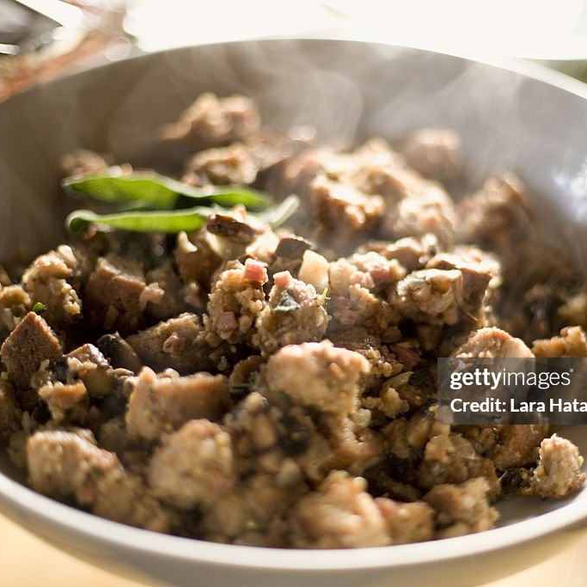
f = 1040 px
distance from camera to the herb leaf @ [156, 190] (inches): 11.6
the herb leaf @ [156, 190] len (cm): 6.0
